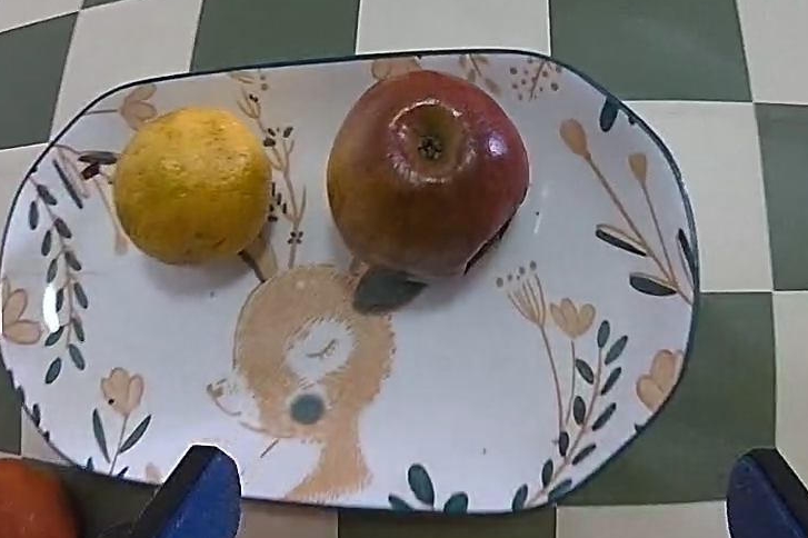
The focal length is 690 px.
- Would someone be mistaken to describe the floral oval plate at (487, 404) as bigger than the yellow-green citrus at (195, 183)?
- No
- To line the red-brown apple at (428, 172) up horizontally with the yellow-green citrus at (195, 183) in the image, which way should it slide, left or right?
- Left
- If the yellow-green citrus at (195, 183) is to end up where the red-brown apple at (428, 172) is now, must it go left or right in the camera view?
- Right
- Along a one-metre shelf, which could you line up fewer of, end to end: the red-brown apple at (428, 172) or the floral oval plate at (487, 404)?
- The floral oval plate
